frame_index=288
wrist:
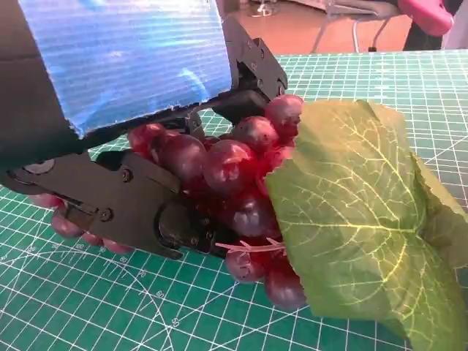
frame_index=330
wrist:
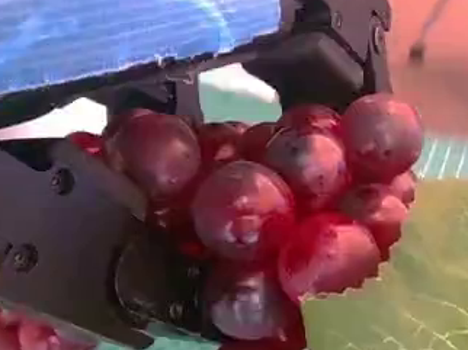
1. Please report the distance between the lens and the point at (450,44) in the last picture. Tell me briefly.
The point at (450,44) in the last picture sits about 73.6 inches away.
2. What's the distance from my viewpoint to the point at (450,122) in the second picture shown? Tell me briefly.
About 59.9 inches from the camera.
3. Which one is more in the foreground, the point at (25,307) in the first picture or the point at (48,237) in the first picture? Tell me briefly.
Looks like the point at (25,307) in the first picture.
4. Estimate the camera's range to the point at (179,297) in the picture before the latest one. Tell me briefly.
I'd say 4.8 inches.
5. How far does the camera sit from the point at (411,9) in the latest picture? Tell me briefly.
About 83.0 inches.
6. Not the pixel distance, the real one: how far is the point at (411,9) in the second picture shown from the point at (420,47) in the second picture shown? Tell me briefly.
They're about 12.7 inches apart.
